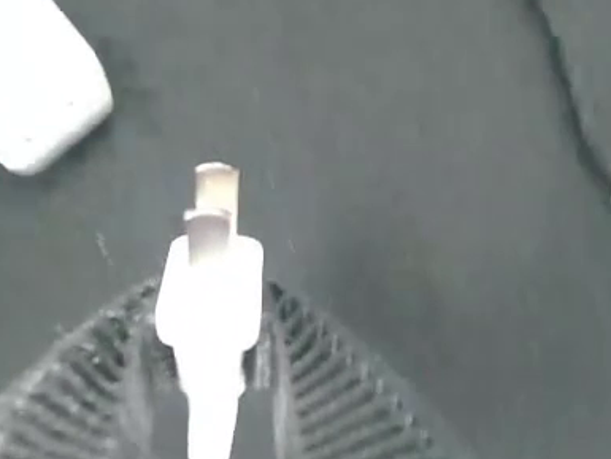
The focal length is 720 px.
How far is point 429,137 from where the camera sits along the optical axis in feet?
0.63

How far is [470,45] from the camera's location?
194 mm

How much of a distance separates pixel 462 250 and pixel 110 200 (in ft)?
0.31

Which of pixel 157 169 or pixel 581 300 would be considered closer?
pixel 157 169

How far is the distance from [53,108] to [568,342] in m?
0.15

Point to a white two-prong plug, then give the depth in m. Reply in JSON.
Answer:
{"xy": [208, 264], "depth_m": 0.110}

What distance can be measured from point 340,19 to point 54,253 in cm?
9.3

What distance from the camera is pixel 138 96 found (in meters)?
0.17

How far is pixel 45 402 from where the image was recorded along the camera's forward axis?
9.3 cm

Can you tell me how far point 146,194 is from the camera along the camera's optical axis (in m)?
0.18

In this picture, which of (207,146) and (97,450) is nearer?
(97,450)

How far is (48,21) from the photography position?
0.518 ft

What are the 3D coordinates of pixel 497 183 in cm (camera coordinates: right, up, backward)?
(5.2, 1.2, -19.8)

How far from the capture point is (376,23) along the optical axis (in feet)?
0.61

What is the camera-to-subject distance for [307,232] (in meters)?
0.19

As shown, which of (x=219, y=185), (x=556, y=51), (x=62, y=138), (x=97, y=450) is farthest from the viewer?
(x=556, y=51)

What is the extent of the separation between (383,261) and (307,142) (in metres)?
0.04

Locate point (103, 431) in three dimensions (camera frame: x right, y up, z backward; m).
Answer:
(-0.025, -0.025, -0.090)
